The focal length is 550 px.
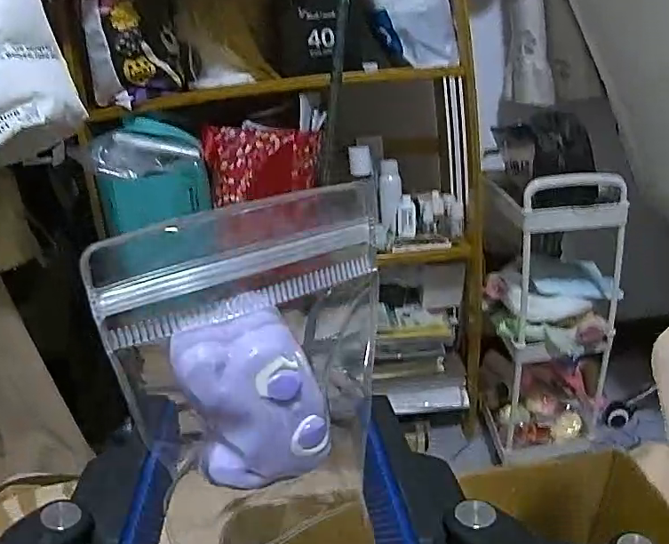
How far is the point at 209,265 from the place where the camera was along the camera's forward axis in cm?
9.5

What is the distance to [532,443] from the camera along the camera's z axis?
997 mm

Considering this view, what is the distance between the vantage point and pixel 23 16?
60.5 cm

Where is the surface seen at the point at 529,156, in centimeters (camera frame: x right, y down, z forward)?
(32.1, -18.4, 84.1)

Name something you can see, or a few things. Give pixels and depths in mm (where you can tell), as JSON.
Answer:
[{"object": "lilac soft toy", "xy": [252, 402], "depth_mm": 98}, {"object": "clear zip bag", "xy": [239, 313]}, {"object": "open cardboard box", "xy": [594, 491], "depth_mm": 305}]

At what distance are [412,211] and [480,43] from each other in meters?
0.43

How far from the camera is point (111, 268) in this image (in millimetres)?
87

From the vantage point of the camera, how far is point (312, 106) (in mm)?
885

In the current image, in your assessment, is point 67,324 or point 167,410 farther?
point 67,324

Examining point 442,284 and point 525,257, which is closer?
point 525,257

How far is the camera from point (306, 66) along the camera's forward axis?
2.858 ft

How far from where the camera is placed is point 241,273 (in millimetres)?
98

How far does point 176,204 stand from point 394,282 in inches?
17.95

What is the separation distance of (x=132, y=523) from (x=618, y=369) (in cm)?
142.7

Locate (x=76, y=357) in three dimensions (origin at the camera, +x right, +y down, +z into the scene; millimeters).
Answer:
(-526, 179, 1031)

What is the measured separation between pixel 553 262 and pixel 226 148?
0.66 m

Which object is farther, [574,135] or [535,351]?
[535,351]

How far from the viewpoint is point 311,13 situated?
838 mm
